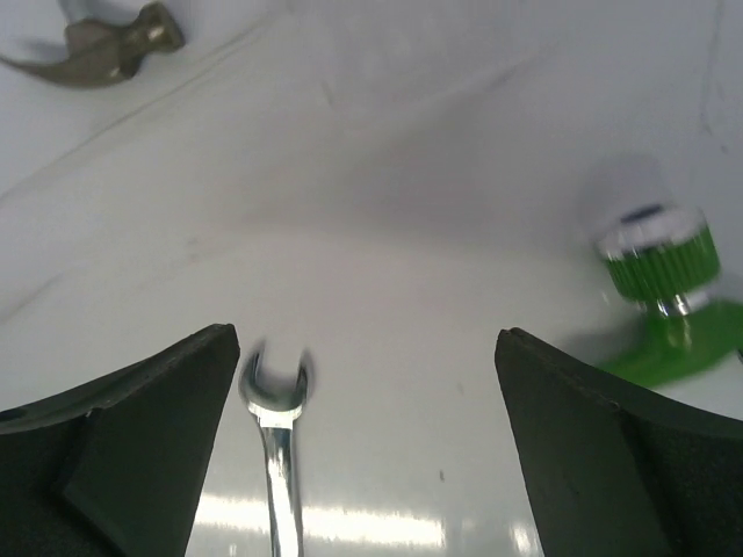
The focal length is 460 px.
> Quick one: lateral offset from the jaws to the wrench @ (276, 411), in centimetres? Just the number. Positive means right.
-4.1
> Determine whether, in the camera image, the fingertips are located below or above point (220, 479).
above
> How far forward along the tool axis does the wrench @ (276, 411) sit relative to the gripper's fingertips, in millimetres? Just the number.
10
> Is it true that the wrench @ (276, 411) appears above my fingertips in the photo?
no
